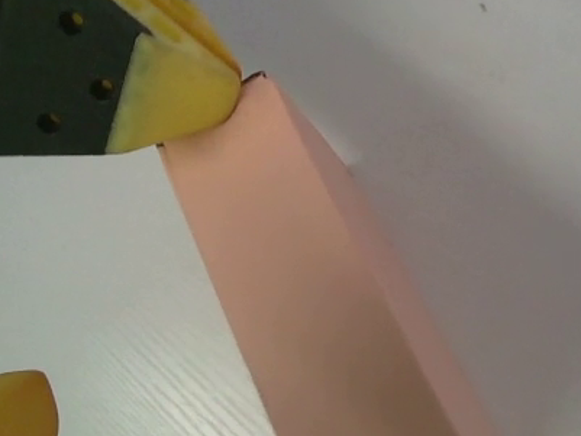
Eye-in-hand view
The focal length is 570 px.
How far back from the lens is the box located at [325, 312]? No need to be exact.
6 inches
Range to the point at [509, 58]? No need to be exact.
10 inches
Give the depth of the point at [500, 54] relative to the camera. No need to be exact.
10 inches
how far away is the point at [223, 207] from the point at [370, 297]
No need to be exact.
2 inches
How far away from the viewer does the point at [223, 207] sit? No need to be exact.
6 inches
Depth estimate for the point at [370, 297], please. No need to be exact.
6 inches
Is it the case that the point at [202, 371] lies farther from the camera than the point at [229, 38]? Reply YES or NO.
NO
